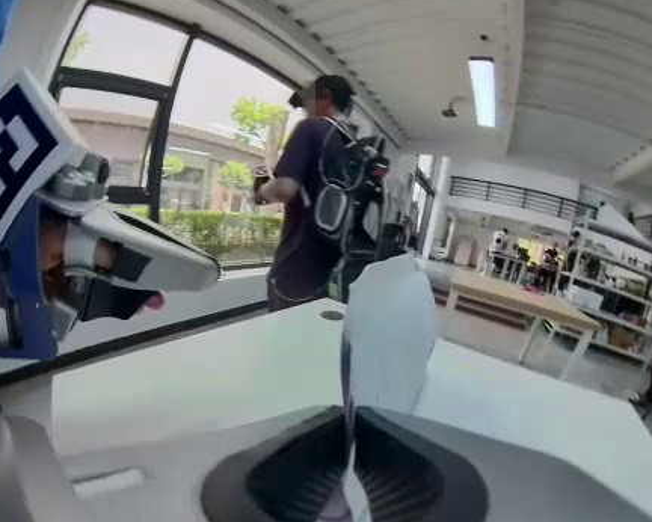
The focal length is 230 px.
depth at point (310,343):
0.38 meters
closer: point (212,112) or point (470,130):
point (212,112)
lens-to-point (488,316) distance:
3.00 meters
d_depth(point (307,287), point (218,414)):
0.66 meters
point (477,101) distance from lens:
1.85 meters
Euclidean distance point (488,316) to point (310,343):
3.77 meters
3D dist point (307,287) to point (470,130):
4.01 meters
